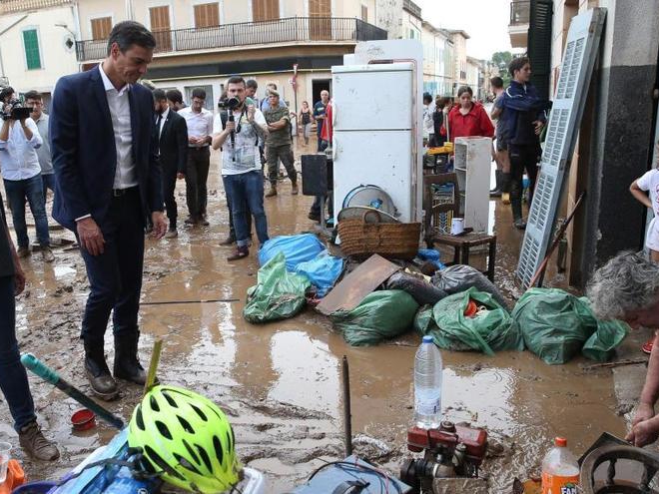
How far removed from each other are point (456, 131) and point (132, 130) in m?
6.85

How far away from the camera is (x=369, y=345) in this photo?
14.6ft

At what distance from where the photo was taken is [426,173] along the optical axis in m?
8.99

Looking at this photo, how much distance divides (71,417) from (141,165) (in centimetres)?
151

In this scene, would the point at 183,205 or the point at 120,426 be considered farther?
the point at 183,205

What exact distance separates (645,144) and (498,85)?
576 centimetres

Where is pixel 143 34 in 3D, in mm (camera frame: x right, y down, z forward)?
(-999, -1142, 3250)

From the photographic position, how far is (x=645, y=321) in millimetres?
2358

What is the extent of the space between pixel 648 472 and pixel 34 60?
120ft

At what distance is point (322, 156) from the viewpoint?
695 cm

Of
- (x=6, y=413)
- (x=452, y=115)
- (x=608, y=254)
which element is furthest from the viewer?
(x=452, y=115)

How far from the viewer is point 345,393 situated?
8.53 ft

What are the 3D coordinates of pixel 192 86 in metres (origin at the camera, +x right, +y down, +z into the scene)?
(-7.16, -8.38, 31.71)

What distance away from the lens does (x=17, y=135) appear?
6751 millimetres

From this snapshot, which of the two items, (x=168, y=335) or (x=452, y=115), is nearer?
(x=168, y=335)

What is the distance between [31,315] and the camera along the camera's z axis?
532 centimetres

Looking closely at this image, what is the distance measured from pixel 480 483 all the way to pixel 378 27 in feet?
120

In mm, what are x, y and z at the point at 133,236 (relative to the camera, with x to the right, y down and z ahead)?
(-1182, -66, 3643)

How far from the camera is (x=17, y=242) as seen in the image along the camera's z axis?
7409 mm

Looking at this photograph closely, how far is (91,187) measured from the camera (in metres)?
3.37

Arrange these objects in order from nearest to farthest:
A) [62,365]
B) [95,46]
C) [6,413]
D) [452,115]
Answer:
1. [6,413]
2. [62,365]
3. [452,115]
4. [95,46]

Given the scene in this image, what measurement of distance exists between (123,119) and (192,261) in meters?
3.52
